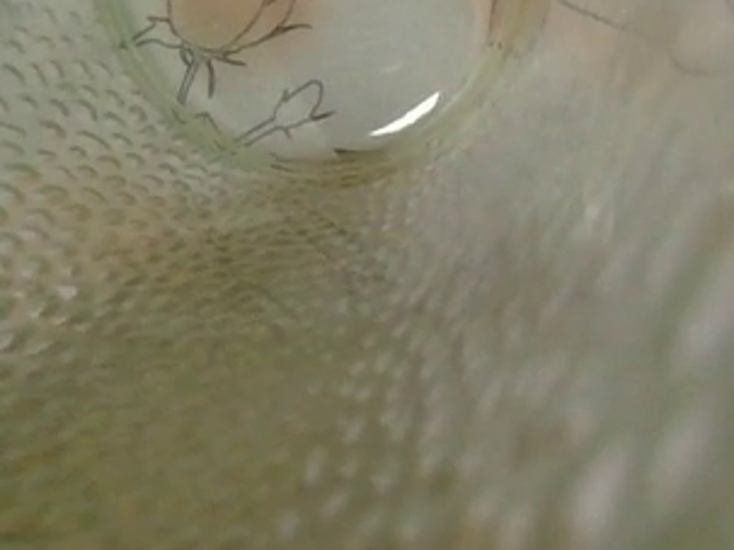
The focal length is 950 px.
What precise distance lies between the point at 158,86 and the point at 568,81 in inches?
2.13

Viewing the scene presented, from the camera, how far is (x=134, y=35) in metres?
0.132

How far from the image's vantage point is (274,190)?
0.434 ft

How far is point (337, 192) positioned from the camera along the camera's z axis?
13.1 centimetres

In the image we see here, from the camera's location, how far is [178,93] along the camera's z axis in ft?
0.436

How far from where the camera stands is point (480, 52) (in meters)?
0.124

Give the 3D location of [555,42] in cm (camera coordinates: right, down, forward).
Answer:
(2.4, -3.0, 12.2)

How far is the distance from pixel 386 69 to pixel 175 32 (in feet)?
0.092

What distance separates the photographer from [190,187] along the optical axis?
0.432 feet

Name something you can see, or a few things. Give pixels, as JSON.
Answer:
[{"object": "clear glass", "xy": [335, 413]}]

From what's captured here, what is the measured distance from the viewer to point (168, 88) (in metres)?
0.133

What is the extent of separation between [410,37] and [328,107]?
14mm

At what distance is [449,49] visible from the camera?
125mm

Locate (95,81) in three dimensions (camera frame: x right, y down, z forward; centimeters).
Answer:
(-3.5, -2.5, 13.3)
